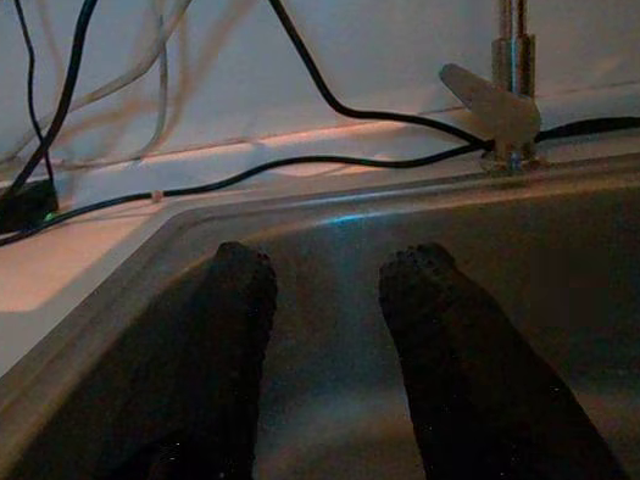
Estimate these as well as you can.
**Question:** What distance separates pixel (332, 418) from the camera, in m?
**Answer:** 0.382

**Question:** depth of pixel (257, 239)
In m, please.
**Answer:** 0.346

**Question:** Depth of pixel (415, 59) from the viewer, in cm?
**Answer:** 39.7

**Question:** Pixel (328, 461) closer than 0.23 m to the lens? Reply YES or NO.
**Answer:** NO

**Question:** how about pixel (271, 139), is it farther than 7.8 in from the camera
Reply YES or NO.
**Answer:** YES

